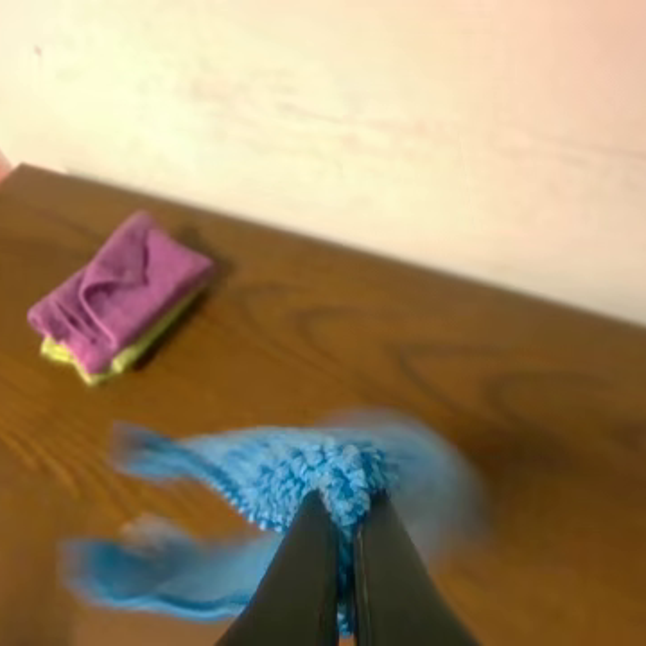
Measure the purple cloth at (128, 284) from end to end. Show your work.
Real span ≈ 15.4 cm
Opposite edges: (64, 345), (174, 242)
Span in pixels = √((174 - 64)² + (345 - 242)²) = 151 px
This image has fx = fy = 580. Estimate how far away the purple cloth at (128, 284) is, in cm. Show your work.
Depth = focal length × real span / span in pixels = 580 × 15.4 / 151 = 59.2 cm
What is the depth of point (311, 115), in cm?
55.7
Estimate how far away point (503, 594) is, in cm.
40.5
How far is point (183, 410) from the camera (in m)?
0.558
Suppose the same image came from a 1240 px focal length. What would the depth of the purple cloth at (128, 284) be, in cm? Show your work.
Depth = focal length × real span / span in pixels = 1240 × 15.4 / 151 = 126.5 cm
